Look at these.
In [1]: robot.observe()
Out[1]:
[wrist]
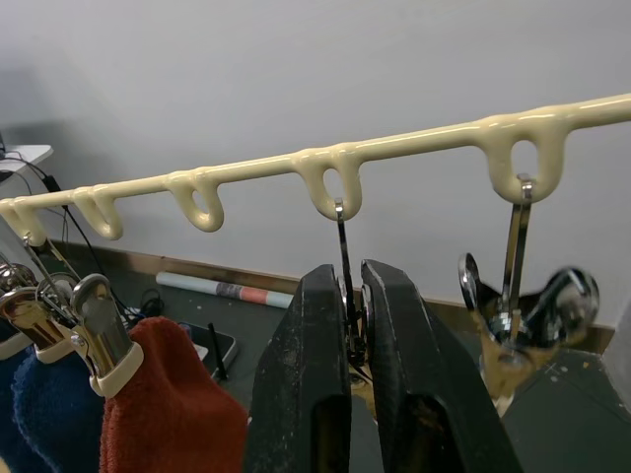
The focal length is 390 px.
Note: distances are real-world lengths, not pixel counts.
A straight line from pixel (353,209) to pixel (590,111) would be 2.5 inches long.
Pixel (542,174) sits 4.0 inches from the camera.
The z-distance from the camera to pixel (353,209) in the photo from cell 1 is 4.3 inches.
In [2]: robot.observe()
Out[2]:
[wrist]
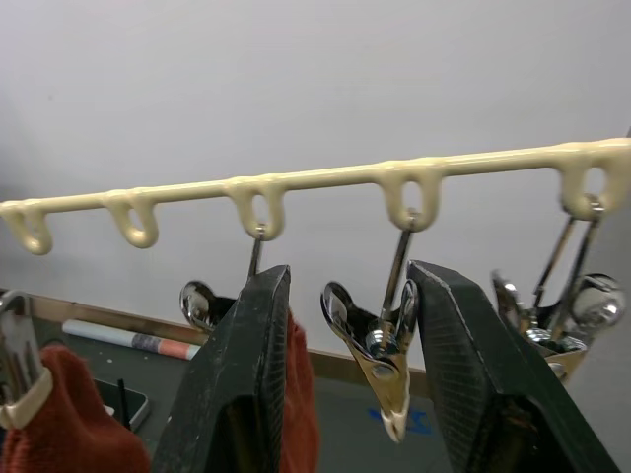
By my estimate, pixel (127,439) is 6.9 inches from the camera.
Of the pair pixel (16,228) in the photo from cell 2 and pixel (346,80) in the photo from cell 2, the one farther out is pixel (346,80) in the photo from cell 2.
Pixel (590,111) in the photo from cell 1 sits 3.6 inches from the camera.
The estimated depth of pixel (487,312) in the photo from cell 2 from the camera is 2.8 inches.
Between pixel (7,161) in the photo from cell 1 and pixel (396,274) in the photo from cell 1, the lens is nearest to pixel (396,274) in the photo from cell 1.
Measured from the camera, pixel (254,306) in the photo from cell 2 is 3.0 inches away.
